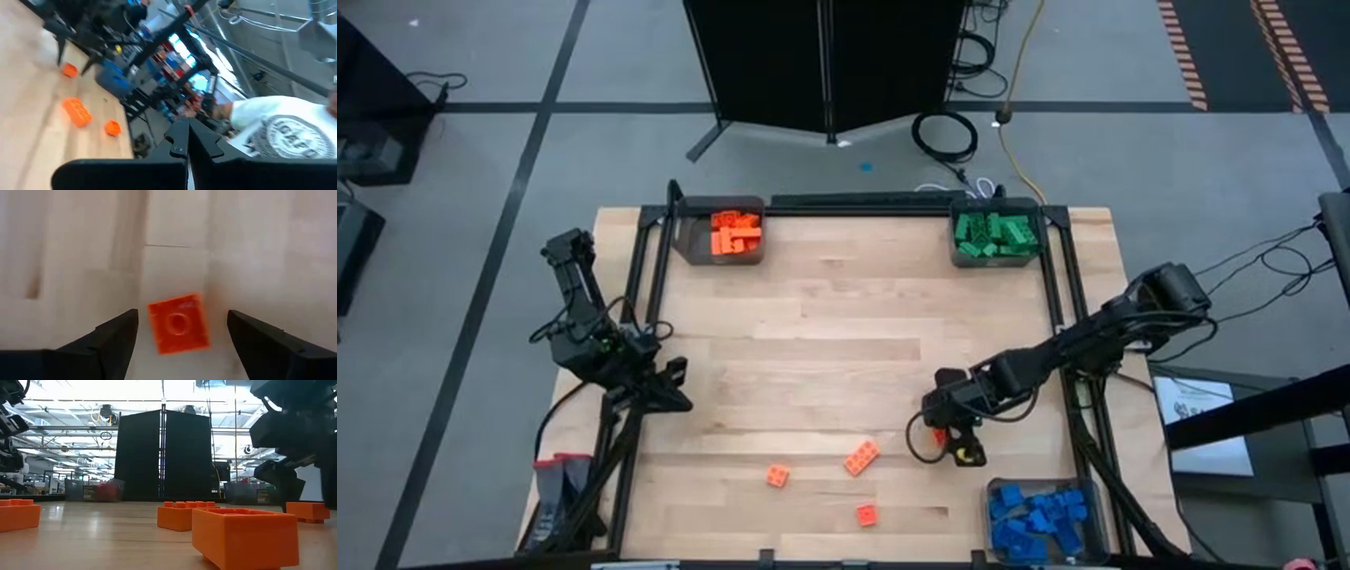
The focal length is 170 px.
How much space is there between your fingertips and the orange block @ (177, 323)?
About 10 mm

